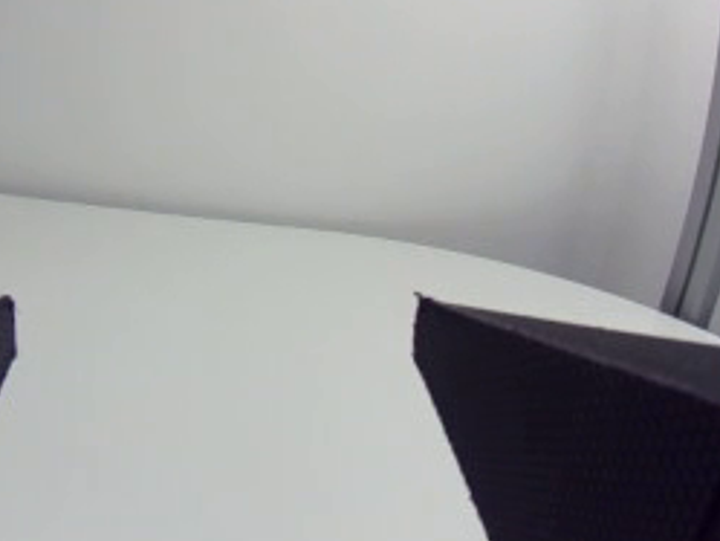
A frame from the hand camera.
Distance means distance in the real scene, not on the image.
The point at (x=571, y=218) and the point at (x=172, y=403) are 25.7 in apart.
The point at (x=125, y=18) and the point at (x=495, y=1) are 17.7 in apart.
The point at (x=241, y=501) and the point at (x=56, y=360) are 7.0 in apart.
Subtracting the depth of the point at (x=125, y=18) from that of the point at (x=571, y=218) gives 8.4 in.
